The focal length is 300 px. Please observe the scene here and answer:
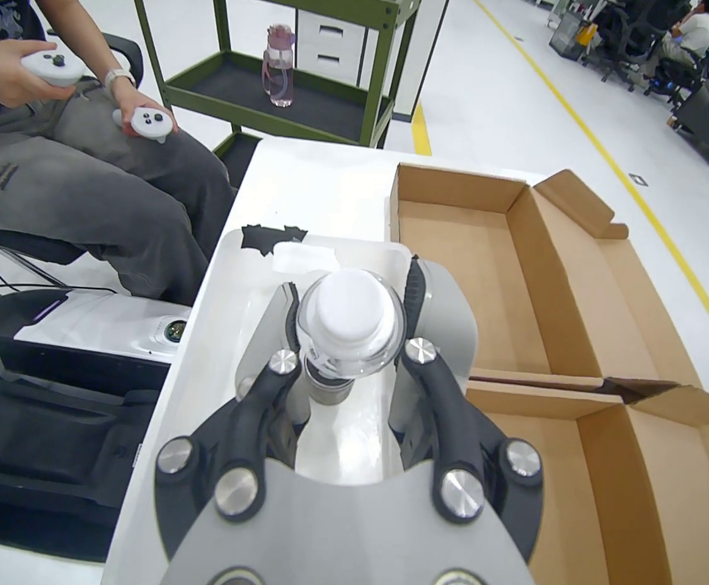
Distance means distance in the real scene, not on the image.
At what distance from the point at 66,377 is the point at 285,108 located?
93.4 cm

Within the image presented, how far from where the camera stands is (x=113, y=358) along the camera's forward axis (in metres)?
0.545

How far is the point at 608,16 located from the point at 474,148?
10.388 ft

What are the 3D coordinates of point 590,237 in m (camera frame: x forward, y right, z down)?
(0.510, 0.423, -0.098)

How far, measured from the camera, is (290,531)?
0.054 meters

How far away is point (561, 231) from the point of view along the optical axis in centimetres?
43.5

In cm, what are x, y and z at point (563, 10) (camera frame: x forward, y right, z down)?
(381.7, 304.1, -411.9)

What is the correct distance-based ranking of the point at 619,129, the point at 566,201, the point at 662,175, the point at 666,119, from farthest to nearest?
the point at 666,119 > the point at 619,129 > the point at 662,175 > the point at 566,201

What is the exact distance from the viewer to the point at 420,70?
1663mm

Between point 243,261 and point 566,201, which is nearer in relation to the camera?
point 243,261

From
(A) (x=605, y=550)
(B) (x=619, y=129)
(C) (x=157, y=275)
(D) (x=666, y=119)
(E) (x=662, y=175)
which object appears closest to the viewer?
(A) (x=605, y=550)

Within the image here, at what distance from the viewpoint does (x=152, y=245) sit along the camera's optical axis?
54.9 cm

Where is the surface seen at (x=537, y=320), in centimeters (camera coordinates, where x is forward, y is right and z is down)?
(39.7, 24.8, 3.9)

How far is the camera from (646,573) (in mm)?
222

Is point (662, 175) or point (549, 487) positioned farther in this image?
point (662, 175)

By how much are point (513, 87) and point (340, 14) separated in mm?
2559

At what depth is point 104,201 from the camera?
0.491 metres

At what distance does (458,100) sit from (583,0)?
3.193 m

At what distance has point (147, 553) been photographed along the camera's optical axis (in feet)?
0.687

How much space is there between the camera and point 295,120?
36.71 inches

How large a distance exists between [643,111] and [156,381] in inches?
178.64

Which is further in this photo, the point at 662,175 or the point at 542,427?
the point at 662,175

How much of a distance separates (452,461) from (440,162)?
604 millimetres
